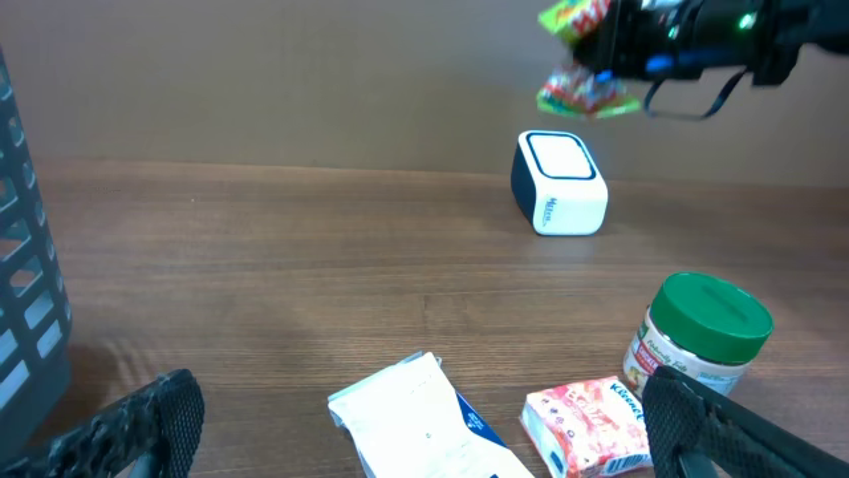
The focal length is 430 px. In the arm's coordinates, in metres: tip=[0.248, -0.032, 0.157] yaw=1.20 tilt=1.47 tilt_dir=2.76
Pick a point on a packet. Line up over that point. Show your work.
Packet: at (581, 417)
Spot straight below the gripper: below the image
Offset right in the image ~ 0.109 m
Offset up in the image ~ 0.103 m
Image right, in the arm's axes = (cos(yaw), sin(yaw)) = (cos(1.20), sin(1.20)) = (0.362, 0.932)
Image up, in the arm's axes = (-sin(yaw), cos(yaw)) = (-0.932, 0.362)
Move = offset right * image right + offset up * image up = 0.109 * (0.362, 0.932) + 0.103 * (-0.932, 0.362) = (-0.057, 0.139) m
New position = tip + move = (0.248, -0.032) + (-0.057, 0.139) = (0.191, 0.107) m
Distance to move = sqrt((-0.057)**2 + 0.139**2) = 0.150 m
Lined up before the move (within 0.02 m)? 0.150 >= 0.02, so no
